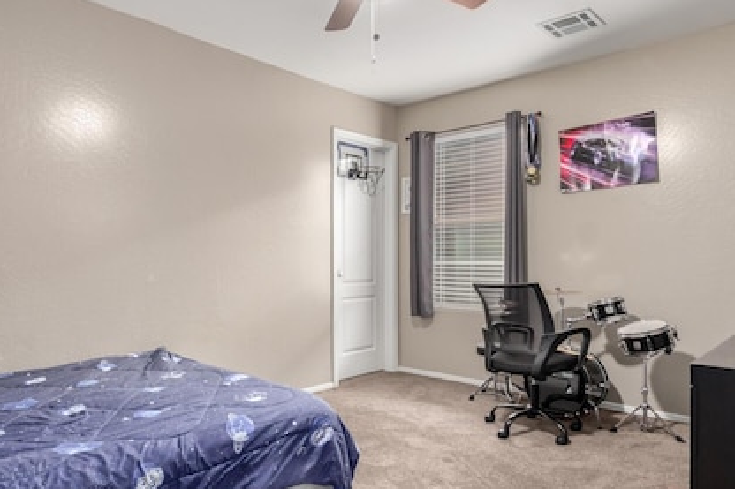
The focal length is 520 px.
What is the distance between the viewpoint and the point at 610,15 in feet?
11.1

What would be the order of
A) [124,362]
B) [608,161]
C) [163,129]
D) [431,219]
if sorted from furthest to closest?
[431,219]
[608,161]
[163,129]
[124,362]

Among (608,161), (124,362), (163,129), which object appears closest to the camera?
(124,362)

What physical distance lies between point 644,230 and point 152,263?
11.2 feet

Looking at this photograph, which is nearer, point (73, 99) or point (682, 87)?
point (73, 99)

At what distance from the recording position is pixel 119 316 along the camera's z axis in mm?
3135

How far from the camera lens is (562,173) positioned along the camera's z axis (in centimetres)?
425

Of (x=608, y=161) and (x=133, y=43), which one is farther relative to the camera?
(x=608, y=161)

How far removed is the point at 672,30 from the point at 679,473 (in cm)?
276

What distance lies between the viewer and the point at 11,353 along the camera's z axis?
2681 millimetres

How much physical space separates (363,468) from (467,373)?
2.15 metres

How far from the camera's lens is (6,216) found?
106 inches

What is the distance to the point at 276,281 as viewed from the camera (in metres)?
4.08

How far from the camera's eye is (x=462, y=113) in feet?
15.8

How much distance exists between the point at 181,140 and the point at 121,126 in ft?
1.36

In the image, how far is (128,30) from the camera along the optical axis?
3.22 metres

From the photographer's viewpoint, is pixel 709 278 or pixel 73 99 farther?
pixel 709 278

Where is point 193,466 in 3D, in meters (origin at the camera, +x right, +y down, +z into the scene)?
(-0.59, 0.75, 1.69)

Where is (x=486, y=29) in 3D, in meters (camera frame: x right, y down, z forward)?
(0.77, -1.41, 3.54)

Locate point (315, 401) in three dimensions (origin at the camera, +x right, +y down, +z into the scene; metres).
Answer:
(-0.23, 0.69, 2.25)

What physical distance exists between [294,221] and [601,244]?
236cm

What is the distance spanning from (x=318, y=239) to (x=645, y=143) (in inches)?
99.3

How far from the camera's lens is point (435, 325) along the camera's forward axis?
496 centimetres
